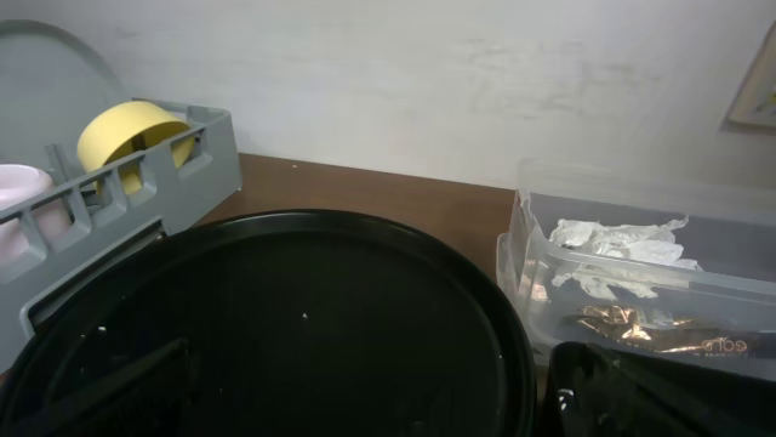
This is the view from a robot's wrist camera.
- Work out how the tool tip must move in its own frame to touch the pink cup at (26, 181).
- 0.282 metres to the left, then 0.030 metres down, then 0.215 metres forward.
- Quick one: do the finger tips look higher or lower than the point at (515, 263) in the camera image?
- Lower.
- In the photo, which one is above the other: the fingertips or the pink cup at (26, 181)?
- The pink cup at (26, 181).
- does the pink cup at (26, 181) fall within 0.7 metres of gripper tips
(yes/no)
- Yes.
